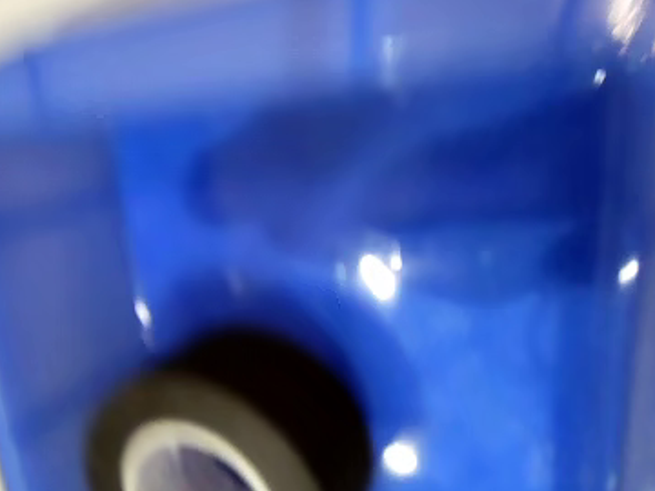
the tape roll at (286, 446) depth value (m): 0.149
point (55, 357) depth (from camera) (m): 0.163
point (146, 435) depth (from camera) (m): 0.160
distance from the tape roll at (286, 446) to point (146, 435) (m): 0.039
